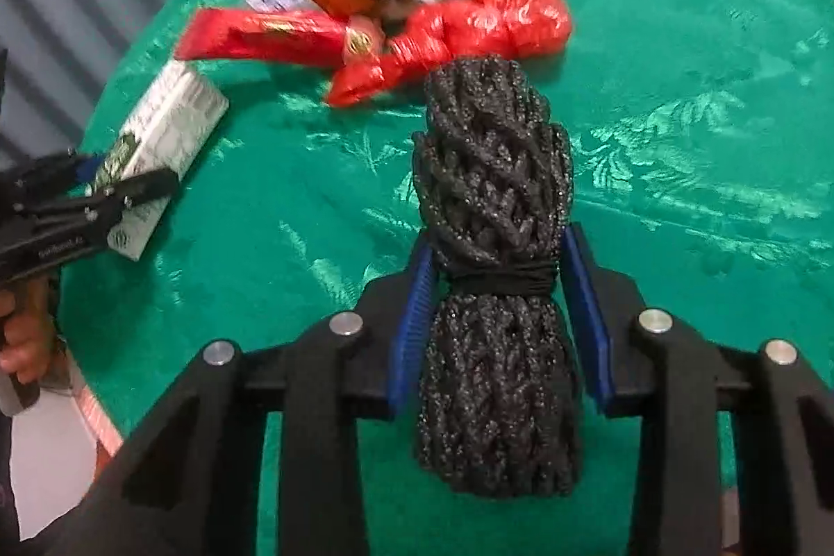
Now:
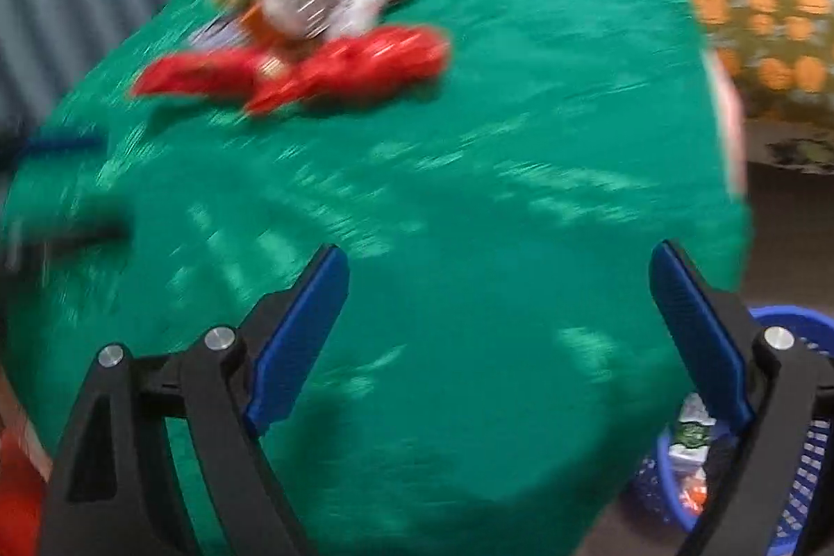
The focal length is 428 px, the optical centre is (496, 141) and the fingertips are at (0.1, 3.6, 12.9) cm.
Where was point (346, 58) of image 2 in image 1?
[446, 34]
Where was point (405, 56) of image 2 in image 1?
[518, 33]
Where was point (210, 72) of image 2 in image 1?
[275, 37]
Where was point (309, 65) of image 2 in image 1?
[400, 44]
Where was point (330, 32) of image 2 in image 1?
out of view
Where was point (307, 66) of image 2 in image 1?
[398, 45]
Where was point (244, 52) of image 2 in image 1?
[314, 16]
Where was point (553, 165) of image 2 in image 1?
[704, 179]
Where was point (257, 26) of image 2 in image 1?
out of view
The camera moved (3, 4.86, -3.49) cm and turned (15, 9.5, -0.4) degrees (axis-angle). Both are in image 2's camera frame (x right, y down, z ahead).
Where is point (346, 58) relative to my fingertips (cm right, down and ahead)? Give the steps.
In image 1: (446, 34)
Lens distortion: small
Without the rotation = (446, 34) rotated by (-15, -9.5, 0.4) degrees = (375, 146)
Shift in y = 146 - 58 = 88 px
Pixels from centre = 146 - 141 = 5 px
Depth = (focal length * move down - pixels from centre * move ahead) / shift = (428 * 4.86 - 5 * (-3.49)) / 88 = (2080.08 - (-17.45)) / 88 = 2097.53 / 88 = 23.8 cm
Right of the camera: about -8.8 cm
Down from the camera: about -4.9 cm
From the fingertips = (right, down, depth) - fingertips = (-8.8, -4.9, 23.8) - (0.1, 3.6, 12.9) = (-8.9, -8.5, 10.9) cm
Would the fingertips close on that exact spot? no
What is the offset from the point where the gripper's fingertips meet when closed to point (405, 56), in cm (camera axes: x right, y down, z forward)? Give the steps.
In image 1: (518, 33)
Lens distortion: small
Without the rotation = (518, 33) rotated by (-15, -9.5, 0.4) degrees = (447, 147)
Shift in y = 147 - 56 = 91 px
Pixels from centre = 147 - 141 = 6 px
Depth = (focal length * move down - pixels from centre * move ahead) / shift = (428 * 4.86 - 6 * (-3.49)) / 91 = (2080.08 - (-20.94)) / 91 = 2101.02 / 91 = 23.1 cm
Right of the camera = (x - centre x) * depth / focal length = (405 - 496) * 23.1 / 428 = -4.9 cm
Down from the camera = (y - centre y) * depth / focal length = (56 - 141) * 23.1 / 428 = -4.6 cm
From the fingertips = (right, down, depth) - fingertips = (-4.9, -4.6, 23.1) - (0.1, 3.6, 12.9) = (-5.0, -8.2, 10.2) cm
Would the fingertips close on that exact spot? no
